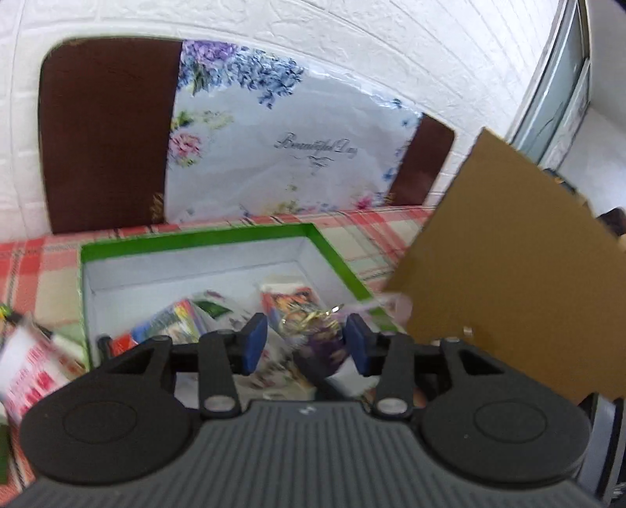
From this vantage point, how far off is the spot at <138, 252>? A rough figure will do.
253 mm.
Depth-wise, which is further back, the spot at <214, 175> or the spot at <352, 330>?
The spot at <214, 175>.
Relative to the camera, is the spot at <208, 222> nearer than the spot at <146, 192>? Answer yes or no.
No.
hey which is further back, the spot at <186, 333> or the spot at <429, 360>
The spot at <186, 333>.
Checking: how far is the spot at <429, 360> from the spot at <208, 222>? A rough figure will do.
397 mm.
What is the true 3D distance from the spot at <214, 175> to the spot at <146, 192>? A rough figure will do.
99 mm.
